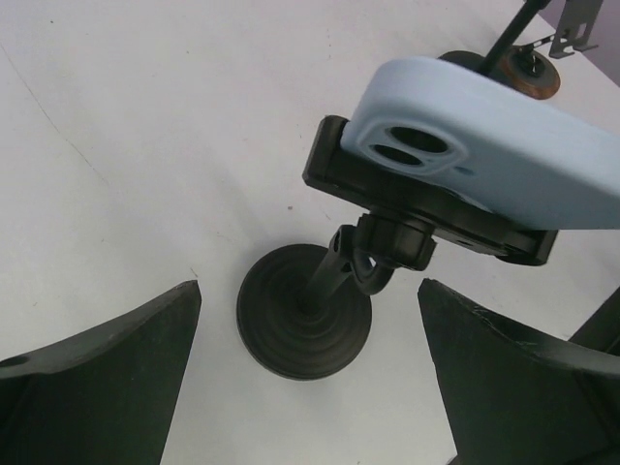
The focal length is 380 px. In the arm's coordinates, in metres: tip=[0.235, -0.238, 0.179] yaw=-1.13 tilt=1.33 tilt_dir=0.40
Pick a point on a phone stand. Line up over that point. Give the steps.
Phone stand: pixel (304, 312)
Going straight down, the gripper lands at: (272, 346)
Gap right in the picture: about 0.024 m
Gap up in the picture: about 0.027 m
Picture right, in the arm's axes = (cos(yaw), sin(yaw)) = (cos(-1.13), sin(-1.13)) = (0.427, -0.904)
Picture up, in the arm's axes = (-sin(yaw), cos(yaw)) = (0.904, 0.427)
Move = gap right * picture right + gap up * picture up = 0.024 * (0.427, -0.904) + 0.027 * (0.904, 0.427) = (0.035, -0.010) m
Target = tip + move = (0.235, -0.238) + (0.035, -0.010) = (0.270, -0.248) m
Length of the move = sqrt(0.035^2 + (-0.010)^2) = 0.036 m
Lined up before moving (within 0.02 m)? 0.036 >= 0.02, so no
